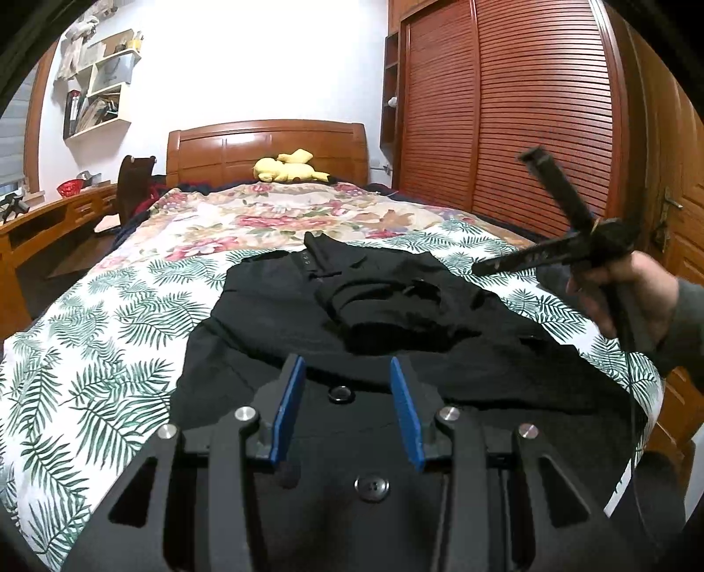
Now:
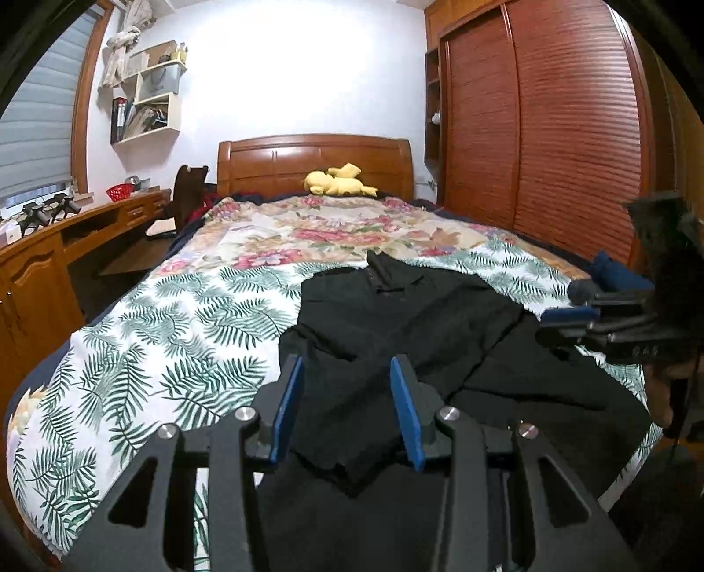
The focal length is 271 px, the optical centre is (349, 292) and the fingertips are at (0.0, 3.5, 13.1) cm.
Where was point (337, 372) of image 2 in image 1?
[251, 371]
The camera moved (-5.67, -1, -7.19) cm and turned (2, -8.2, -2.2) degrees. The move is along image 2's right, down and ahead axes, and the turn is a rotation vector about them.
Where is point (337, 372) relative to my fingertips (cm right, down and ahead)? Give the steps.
Match in image 1: (251, 371)
Lens distortion: too large to triangulate
Depth by eye ≈ 32.1 cm
Right of the camera ≈ -1.5 cm
Down from the camera ≈ 9.8 cm
Offset = (right, down, depth) - fingertips = (-1.5, 9.8, 32.1) - (0.0, 3.5, 13.1) = (-1.5, 6.3, 19.0) cm
Would the fingertips close on that exact spot? no
